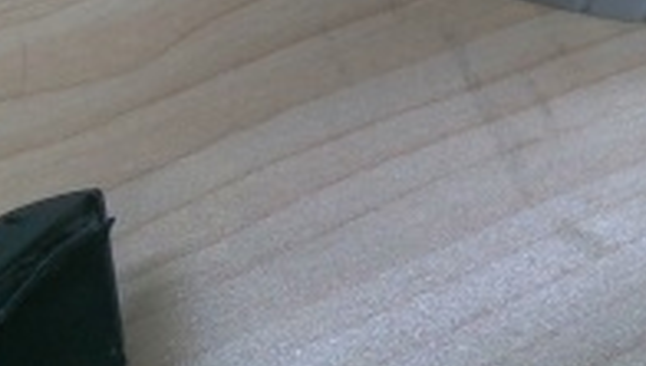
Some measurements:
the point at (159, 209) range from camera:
14.0cm.
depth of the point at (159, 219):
13.9cm.
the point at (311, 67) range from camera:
15.1cm.
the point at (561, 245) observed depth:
13.0cm.
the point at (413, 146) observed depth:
14.1cm.
